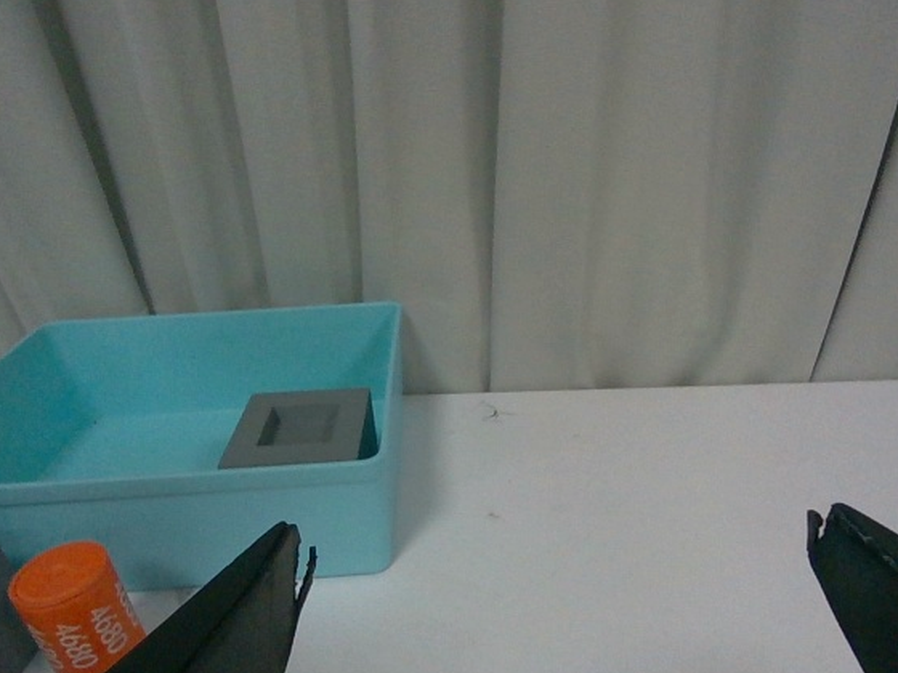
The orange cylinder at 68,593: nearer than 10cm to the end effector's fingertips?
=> no
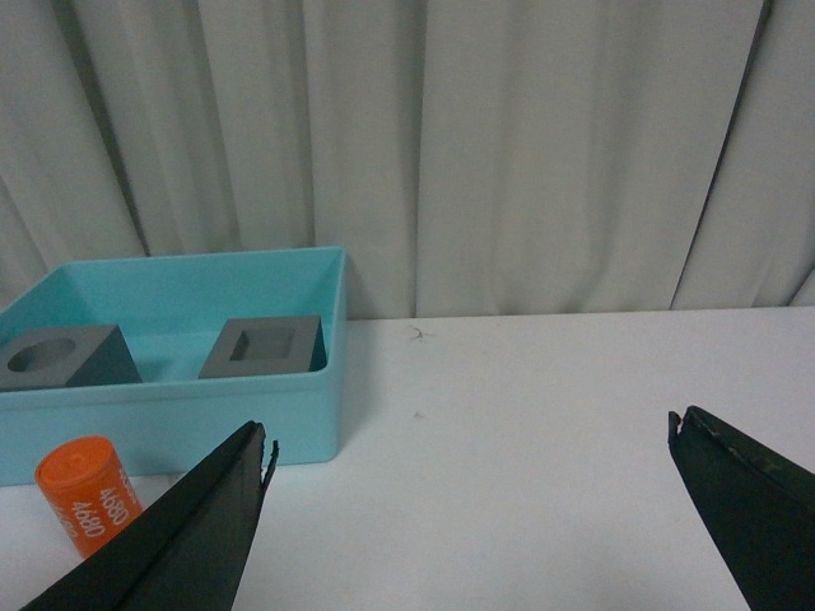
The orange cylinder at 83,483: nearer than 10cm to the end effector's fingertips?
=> no
